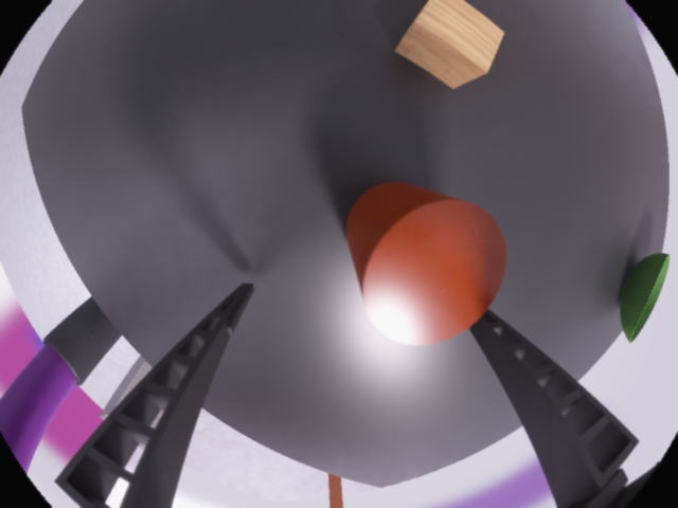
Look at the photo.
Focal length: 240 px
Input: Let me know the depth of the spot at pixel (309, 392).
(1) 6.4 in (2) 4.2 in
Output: 1
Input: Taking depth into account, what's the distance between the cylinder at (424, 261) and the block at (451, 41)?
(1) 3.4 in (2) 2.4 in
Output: 1
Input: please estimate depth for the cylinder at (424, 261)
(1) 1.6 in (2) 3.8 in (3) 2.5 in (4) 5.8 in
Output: 3
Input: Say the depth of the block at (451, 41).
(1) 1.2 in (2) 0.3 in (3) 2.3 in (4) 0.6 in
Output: 3
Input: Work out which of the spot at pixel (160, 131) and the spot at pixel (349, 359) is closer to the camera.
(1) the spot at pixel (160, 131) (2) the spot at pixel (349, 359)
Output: 1
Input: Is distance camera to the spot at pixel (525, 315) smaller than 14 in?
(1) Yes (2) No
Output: 1
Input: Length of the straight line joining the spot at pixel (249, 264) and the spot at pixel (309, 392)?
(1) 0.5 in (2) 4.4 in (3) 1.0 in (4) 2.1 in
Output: 2
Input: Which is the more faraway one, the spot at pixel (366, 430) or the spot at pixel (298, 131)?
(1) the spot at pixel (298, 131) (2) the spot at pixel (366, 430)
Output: 2
